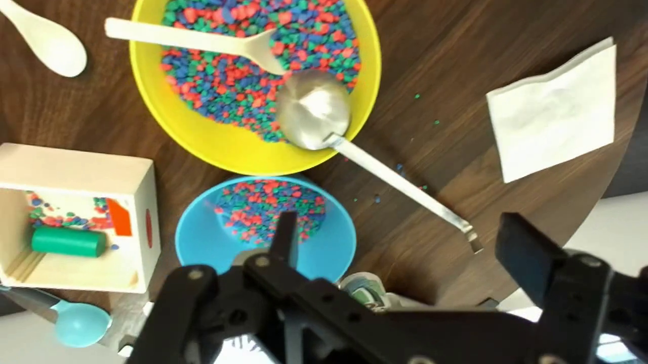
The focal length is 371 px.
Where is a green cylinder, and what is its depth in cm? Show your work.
Position in the image: (68, 242)
Edge pixels: (67, 255), (70, 228)
Size in pixels = √((70 − 67)² + (255 − 228)²) = 27 px
Actual size ≈ 2.9 cm
Distance = focal length × actual size / size in pixels = 371 × 2.9 / 27 = 39.8 cm
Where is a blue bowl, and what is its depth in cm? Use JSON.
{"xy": [328, 258], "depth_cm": 41.2}
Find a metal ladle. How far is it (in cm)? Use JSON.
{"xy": [314, 110], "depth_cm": 28.8}
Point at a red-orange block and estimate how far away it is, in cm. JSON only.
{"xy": [119, 218], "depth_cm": 37.1}
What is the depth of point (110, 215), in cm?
37.0
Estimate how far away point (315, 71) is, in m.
0.304
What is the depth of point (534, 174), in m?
0.427
